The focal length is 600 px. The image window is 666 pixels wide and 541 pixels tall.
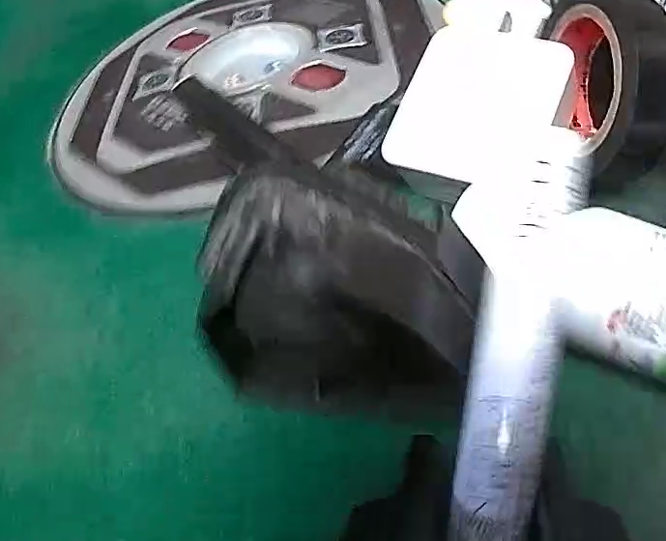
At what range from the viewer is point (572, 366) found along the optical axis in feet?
0.447

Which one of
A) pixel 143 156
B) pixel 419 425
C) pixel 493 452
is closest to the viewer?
pixel 493 452

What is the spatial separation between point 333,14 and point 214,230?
20.0cm

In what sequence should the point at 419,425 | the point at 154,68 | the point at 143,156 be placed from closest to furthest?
the point at 419,425
the point at 143,156
the point at 154,68

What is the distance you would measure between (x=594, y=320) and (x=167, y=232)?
0.451 ft

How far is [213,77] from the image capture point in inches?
9.97

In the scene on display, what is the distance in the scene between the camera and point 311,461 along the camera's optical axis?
13.5 centimetres

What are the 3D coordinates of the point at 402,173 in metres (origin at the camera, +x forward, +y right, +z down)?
(0.166, 0.019, -0.028)

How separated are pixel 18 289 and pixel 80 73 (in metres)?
0.149

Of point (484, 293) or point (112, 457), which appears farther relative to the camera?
point (112, 457)

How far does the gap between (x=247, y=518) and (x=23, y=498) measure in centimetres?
7.0

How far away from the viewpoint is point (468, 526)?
92 mm

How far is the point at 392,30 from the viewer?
25.4 centimetres

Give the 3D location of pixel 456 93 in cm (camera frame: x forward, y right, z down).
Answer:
(16.1, 3.3, -5.1)

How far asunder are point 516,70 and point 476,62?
1.3cm

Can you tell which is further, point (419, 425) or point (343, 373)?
point (419, 425)

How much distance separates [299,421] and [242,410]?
0.016m

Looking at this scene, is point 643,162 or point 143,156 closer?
point 643,162

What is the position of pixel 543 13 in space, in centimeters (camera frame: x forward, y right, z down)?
(18.7, 7.0, -9.3)

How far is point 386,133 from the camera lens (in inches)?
6.84

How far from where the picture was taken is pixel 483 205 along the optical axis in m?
0.134

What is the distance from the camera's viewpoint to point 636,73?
0.130m

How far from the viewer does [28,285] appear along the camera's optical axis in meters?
0.194
